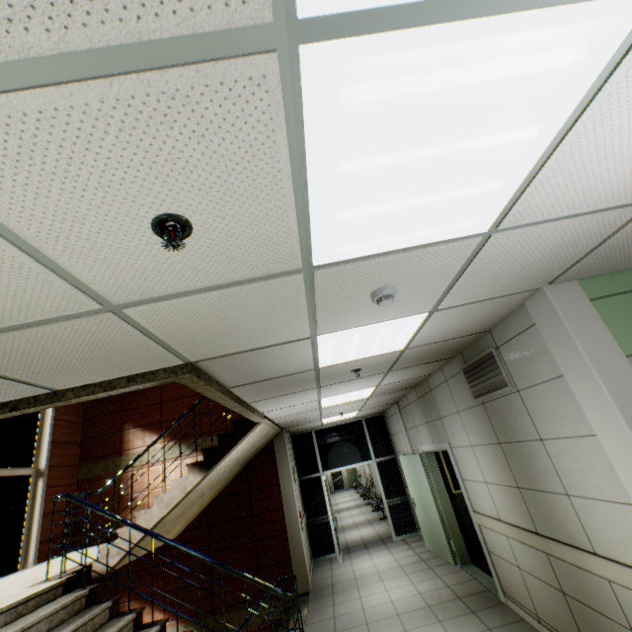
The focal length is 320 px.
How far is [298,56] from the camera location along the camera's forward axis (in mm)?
790

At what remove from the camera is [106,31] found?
662 mm

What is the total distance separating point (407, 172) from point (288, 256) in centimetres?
62

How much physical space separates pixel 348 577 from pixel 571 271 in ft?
24.7

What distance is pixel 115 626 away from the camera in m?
3.52

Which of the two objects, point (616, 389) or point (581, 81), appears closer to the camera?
point (581, 81)

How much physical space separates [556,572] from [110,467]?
8.74 meters

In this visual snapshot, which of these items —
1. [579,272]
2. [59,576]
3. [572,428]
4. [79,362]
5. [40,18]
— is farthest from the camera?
[59,576]

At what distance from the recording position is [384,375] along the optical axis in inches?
186

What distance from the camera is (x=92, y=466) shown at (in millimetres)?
7688

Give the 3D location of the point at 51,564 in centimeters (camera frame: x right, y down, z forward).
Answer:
(-469, 441, 561)

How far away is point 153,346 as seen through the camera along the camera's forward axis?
2072 mm

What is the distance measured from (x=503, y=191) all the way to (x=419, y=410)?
5895 mm

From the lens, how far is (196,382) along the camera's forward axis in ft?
8.83

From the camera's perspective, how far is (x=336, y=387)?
4.67m

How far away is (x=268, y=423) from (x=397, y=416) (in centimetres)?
401

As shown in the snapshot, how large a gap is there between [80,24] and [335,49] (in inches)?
21.6

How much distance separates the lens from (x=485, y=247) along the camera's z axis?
1.84m

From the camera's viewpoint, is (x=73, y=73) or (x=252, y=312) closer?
(x=73, y=73)

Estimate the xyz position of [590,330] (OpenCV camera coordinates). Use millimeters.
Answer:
(2161, 113, 2492)

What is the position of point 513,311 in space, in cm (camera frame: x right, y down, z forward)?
(196, -4, 314)

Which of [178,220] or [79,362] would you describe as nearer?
[178,220]

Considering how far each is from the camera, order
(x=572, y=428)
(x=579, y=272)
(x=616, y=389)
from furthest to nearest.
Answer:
(x=572, y=428)
(x=579, y=272)
(x=616, y=389)
